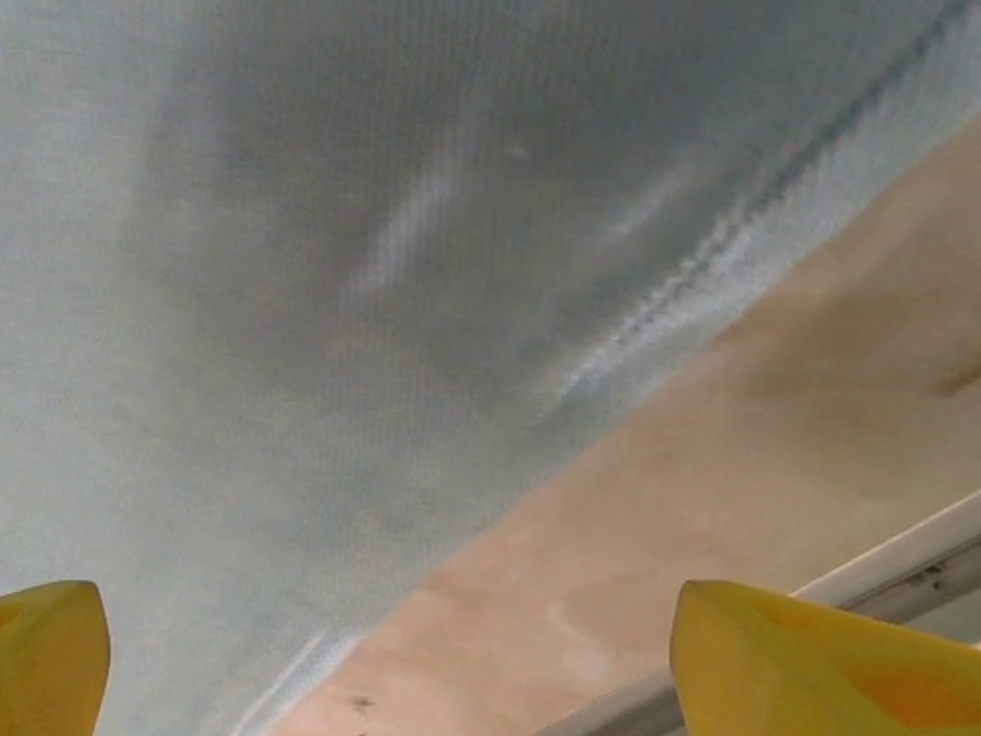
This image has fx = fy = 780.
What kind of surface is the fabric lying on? A light wooden surface
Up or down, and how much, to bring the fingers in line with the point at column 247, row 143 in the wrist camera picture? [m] up: 0.049 meters
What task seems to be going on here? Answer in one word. Folding
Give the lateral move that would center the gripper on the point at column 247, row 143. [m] left: 0.019 meters
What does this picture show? A wrist camera view of a wrinkled grey-green cloth lying on a light wooden surface, with two yellow gripper fingers at the bottom corners.
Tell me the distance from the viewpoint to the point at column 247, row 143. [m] approx. 0.103 meters
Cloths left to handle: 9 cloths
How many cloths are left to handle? There are 9 cloths left to handle.
